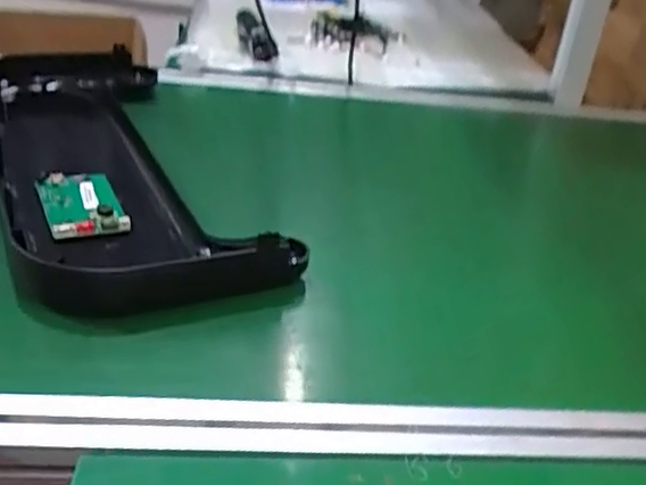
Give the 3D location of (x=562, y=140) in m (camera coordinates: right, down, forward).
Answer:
(0.353, -0.150, 1.060)

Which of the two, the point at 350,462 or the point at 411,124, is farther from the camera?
the point at 411,124

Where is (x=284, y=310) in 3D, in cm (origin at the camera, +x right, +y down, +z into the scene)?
(-2.8, 5.0, 53.5)

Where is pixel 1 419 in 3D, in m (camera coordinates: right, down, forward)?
(-0.185, 0.102, 0.422)

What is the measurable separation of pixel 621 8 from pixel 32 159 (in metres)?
1.40

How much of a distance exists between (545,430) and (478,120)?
0.64 meters

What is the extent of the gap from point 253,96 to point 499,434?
540 millimetres

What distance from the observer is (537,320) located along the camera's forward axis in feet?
4.37

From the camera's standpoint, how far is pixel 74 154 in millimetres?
901

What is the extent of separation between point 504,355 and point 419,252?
300 millimetres

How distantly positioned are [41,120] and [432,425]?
649 millimetres

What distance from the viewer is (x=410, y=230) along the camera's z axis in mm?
1222

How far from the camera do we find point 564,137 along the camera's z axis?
3.458 feet

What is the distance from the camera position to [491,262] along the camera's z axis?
4.185 feet

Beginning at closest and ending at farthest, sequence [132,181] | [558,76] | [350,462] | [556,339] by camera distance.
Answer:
[350,462], [132,181], [558,76], [556,339]

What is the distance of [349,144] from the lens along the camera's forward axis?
100.4cm

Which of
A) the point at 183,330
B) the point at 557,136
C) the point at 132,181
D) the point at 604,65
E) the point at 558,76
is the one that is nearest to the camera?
the point at 183,330

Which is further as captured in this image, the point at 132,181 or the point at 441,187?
the point at 441,187

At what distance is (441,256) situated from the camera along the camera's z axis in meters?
1.27

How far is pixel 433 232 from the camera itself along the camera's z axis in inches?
48.57

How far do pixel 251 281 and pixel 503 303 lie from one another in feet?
2.88

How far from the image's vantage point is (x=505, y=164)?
3.627ft

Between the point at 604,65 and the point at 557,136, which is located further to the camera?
the point at 604,65
